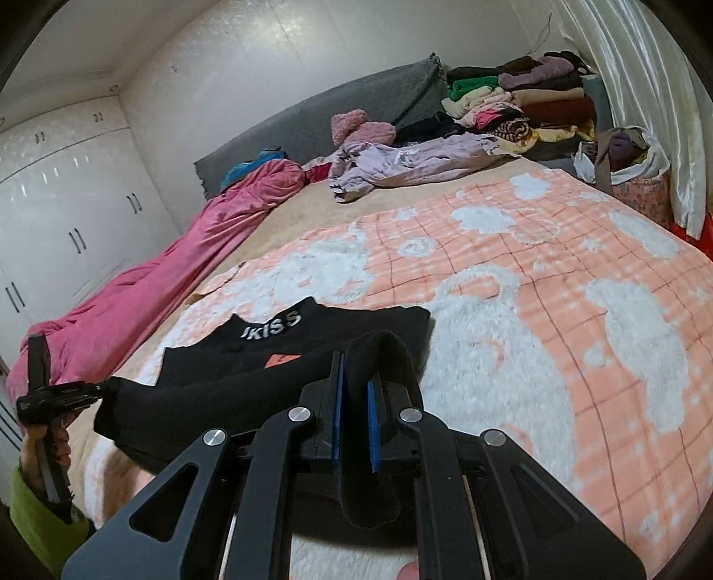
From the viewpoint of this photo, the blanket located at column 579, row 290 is 21cm away.
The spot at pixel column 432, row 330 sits 26cm from the camera.
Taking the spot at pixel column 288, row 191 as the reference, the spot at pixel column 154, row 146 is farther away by 52cm.
